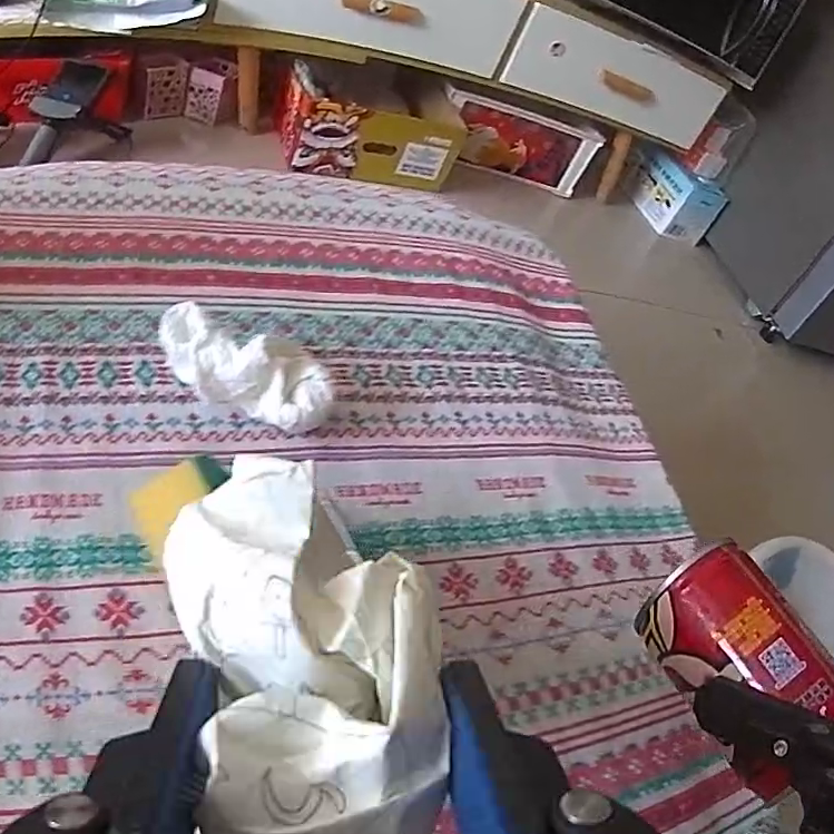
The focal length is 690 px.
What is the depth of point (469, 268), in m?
0.404
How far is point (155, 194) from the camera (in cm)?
36.5
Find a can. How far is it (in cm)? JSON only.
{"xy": [716, 619], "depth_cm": 19.0}
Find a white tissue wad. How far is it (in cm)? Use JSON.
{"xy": [326, 751], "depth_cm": 9.7}
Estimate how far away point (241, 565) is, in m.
0.109
